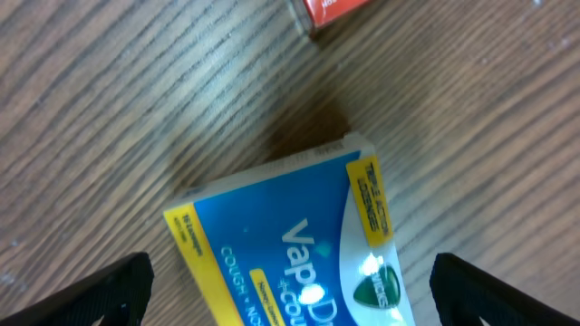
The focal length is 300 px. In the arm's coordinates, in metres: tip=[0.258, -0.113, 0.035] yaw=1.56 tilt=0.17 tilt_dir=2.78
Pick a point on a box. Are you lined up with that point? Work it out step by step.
Box: pixel (281, 229)
Going straight down, the gripper lands at: (284, 244)
Offset right in the picture ≈ -0.002 m
Offset up in the picture ≈ 0.006 m
Picture right, in the arm's axes = (cos(yaw), sin(yaw)) = (cos(1.56), sin(1.56)) = (0.011, 1.000)
Picture up, in the arm's axes = (-sin(yaw), cos(yaw)) = (-1.000, 0.011)
Move = offset right × picture right + offset up × picture up = -0.002 × (0.011, 1.000) + 0.006 × (-1.000, 0.011) = (-0.006, -0.002) m
Target = tip + move = (0.258, -0.113) + (-0.006, -0.002) = (0.252, -0.115) m
Distance to move = √((-0.006)² + (-0.002)²) = 0.006 m
Lined up (within 0.02 m)? 0.006 < 0.02, so yes
